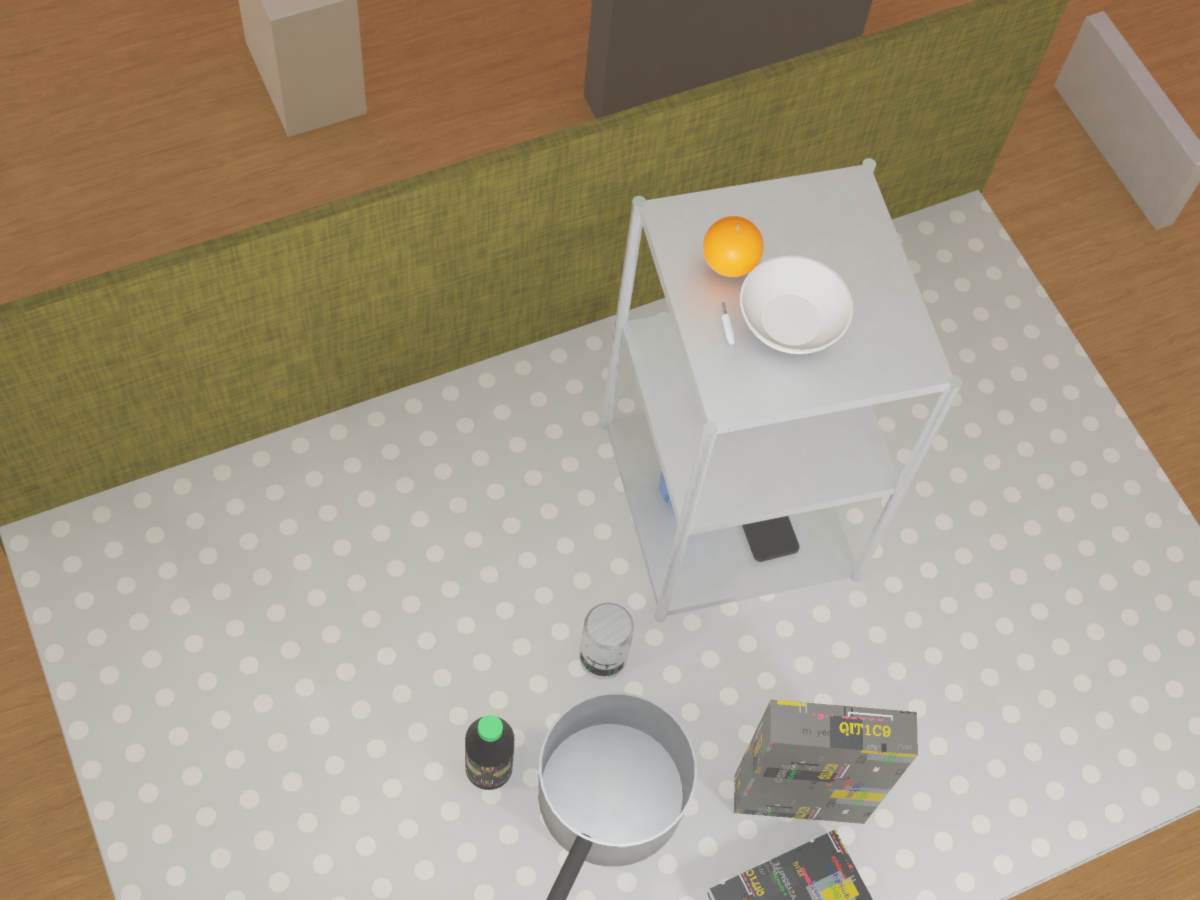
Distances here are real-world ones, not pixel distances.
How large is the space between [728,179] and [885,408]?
0.432 meters

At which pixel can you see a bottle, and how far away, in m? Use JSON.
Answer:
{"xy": [489, 752], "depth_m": 2.084}

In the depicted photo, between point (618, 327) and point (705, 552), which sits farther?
point (705, 552)

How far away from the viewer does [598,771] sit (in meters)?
2.216

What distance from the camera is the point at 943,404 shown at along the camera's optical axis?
6.303 ft

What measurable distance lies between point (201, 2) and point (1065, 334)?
82.63 inches

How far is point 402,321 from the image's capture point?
2312mm

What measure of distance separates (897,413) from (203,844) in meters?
1.166

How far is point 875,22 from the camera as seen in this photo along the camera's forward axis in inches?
149.32

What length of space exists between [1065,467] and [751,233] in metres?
0.836

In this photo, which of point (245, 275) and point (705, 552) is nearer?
point (245, 275)

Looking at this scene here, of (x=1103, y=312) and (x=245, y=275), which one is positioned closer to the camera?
(x=245, y=275)

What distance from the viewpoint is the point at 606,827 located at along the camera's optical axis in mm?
2182

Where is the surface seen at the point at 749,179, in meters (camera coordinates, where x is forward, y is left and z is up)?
(2.381, -0.213, 0.385)

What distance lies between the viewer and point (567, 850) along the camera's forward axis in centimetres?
216.4

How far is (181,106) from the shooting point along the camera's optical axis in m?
3.549

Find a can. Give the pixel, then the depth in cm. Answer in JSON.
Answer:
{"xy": [606, 640], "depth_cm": 217.7}

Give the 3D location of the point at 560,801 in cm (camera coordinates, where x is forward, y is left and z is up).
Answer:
(219.4, 5.2, -46.1)

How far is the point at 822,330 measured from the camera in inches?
74.83
